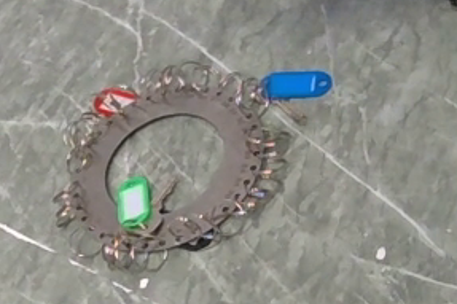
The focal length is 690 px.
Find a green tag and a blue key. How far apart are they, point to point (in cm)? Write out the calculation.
Green tag: at (132, 193), depth ≈ 46.4 cm
Blue key: at (306, 83), depth ≈ 46.1 cm
Offset in the image plane ≈ 13.8 cm
Depth offset = 46.4 - 46.1 = 0.3 cm
Distance = √(offset in the image plane² + depth offset²) = √(13.8² + 0.3²) = 13.8 cm
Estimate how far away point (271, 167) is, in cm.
44.0
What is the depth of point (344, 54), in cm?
46.7
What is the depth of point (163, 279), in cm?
42.7
